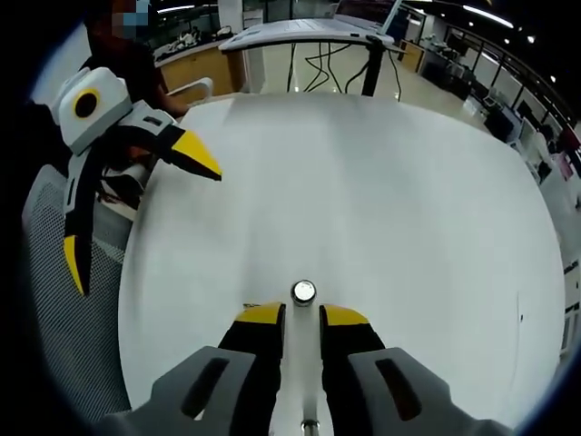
which one is more distant the spot at pixel (156, 92) or the spot at pixel (404, 320)
(A) the spot at pixel (404, 320)
(B) the spot at pixel (156, 92)

(B)

Depth to the spot at pixel (267, 159), please.
(A) 23 cm
(B) 12 cm

(A)

how far away is the spot at pixel (408, 352) from the camera in this shot
(A) 13 cm
(B) 6 cm
(C) 3 cm

(A)

Compute the depth of the spot at pixel (402, 107) in camera coordinates.
(A) 5 cm
(B) 9 cm
(C) 17 cm
(D) 32 cm

(D)

For this image, determine the depth of the spot at pixel (426, 81).
(A) 409 cm
(B) 262 cm

(B)

Along the viewing direction, how far away is the spot at pixel (309, 204)?
(A) 78 cm
(B) 39 cm
(C) 20 cm
(D) 10 cm

(C)

